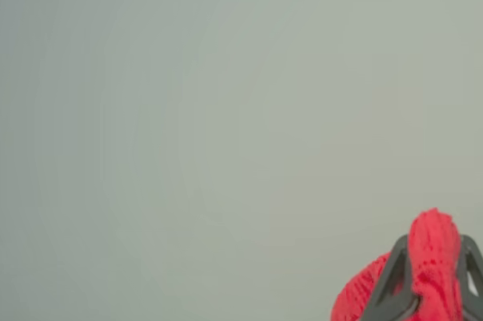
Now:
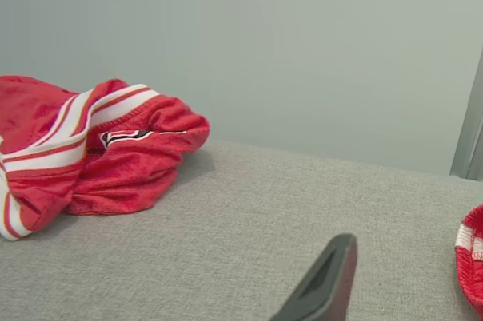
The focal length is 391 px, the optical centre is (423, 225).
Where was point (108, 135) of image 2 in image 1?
out of view
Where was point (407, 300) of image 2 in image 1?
out of view
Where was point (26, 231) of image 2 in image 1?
out of view
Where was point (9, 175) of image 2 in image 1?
out of view
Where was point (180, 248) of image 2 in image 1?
out of view
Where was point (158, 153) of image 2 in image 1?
out of view
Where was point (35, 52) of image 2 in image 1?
out of view
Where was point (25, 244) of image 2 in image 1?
out of view
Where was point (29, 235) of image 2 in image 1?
out of view
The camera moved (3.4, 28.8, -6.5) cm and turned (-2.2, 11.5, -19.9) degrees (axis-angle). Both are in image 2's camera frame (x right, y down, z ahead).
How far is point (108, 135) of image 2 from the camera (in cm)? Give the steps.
Match in image 1: out of view, so can't triangulate
Estimated depth ≈ 28.6 cm
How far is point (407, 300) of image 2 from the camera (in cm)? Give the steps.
Match in image 1: out of view, so can't triangulate
Estimated depth ≈ 26.2 cm
